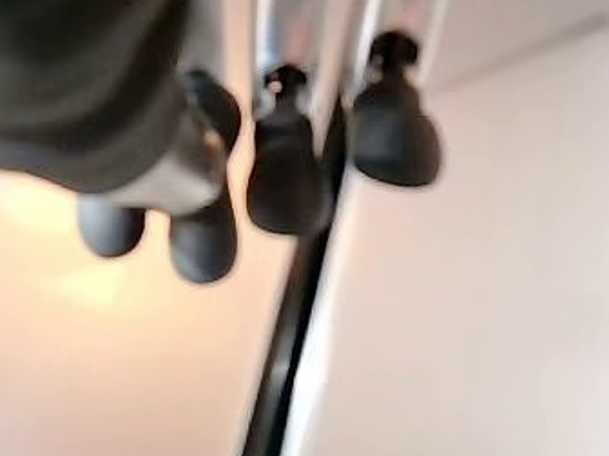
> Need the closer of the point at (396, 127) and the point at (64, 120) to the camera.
The point at (64, 120).
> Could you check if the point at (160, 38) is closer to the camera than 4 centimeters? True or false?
False.
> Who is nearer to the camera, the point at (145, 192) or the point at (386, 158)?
The point at (145, 192).
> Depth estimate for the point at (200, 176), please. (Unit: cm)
About 9.7 centimeters.
